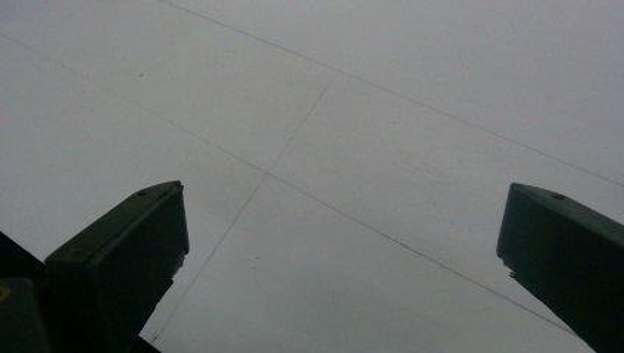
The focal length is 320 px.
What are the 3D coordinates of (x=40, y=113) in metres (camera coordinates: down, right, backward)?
(-0.045, -0.192, -0.225)

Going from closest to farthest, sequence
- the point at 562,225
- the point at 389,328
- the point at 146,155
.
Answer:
the point at 562,225
the point at 389,328
the point at 146,155

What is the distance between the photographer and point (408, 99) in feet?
0.70

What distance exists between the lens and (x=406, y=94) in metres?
0.21

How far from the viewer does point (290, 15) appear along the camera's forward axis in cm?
25.2

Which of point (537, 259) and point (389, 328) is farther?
point (389, 328)

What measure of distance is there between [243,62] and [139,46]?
8.8 cm

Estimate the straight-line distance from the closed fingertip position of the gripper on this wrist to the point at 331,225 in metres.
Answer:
0.07

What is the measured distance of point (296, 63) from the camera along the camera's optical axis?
232mm

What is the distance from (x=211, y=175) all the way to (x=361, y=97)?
111 mm

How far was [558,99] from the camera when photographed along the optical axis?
0.21m

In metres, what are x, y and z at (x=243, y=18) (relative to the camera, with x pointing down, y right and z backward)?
(-0.127, -0.054, -0.254)

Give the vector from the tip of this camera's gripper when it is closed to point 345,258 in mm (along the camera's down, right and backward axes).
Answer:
(36, 10, -62)

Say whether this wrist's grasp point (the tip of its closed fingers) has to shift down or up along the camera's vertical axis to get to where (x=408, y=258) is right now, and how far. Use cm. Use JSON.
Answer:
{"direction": "down", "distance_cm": 3.5}

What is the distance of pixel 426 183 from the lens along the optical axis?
18.9cm

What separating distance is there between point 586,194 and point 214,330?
22.0 centimetres

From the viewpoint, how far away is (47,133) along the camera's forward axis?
0.716 feet

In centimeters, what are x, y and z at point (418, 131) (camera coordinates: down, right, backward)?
(-2.9, 6.9, -20.3)

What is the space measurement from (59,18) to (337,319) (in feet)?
1.06

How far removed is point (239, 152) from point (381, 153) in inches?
3.54

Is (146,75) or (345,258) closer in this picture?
(345,258)

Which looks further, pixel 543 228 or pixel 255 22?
pixel 255 22

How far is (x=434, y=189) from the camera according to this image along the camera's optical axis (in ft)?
0.61

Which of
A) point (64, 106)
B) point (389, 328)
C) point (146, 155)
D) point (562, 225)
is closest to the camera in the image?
point (562, 225)

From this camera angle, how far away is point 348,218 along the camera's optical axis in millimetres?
183

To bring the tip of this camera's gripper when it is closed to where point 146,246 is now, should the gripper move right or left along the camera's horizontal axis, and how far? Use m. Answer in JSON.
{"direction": "left", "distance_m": 0.047}

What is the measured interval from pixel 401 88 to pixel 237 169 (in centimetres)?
12.2
